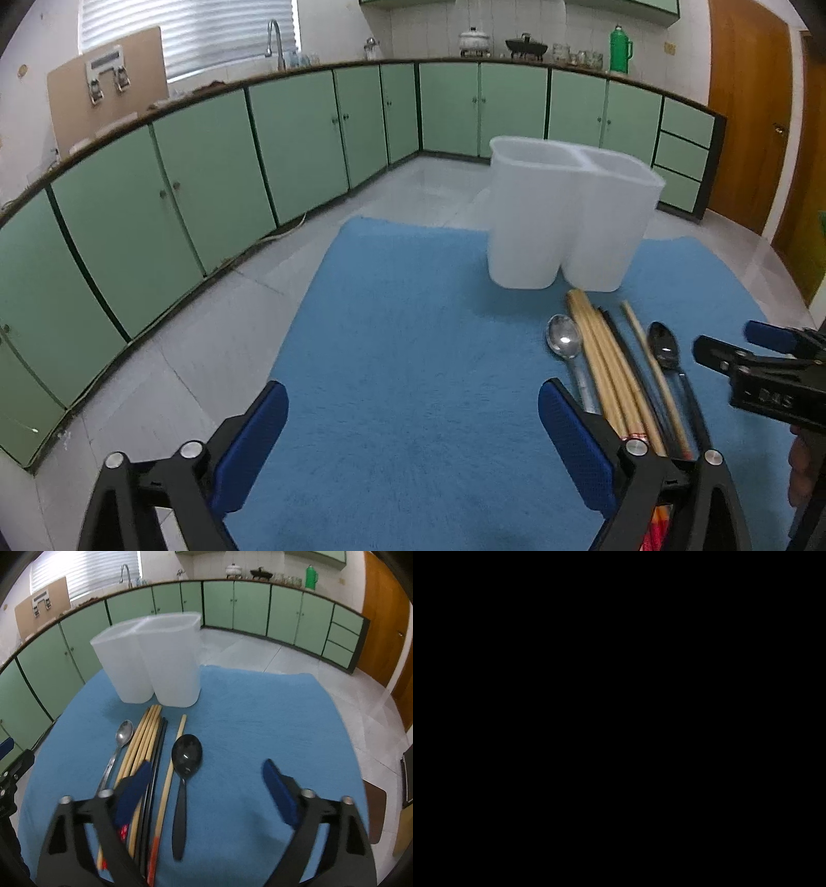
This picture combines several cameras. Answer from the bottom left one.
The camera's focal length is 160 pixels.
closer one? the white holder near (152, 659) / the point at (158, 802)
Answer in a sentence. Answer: That would be the point at (158, 802).
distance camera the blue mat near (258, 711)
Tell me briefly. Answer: Approximately 22.1cm.
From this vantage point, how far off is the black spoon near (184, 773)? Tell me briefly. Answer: 15.3cm, roughly.
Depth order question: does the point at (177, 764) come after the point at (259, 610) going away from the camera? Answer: Nope.
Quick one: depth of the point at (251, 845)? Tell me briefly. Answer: Approximately 11.0cm.
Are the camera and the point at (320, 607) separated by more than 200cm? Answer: Nope.
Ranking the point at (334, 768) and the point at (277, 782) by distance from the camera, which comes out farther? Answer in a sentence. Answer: The farther one is the point at (334, 768).
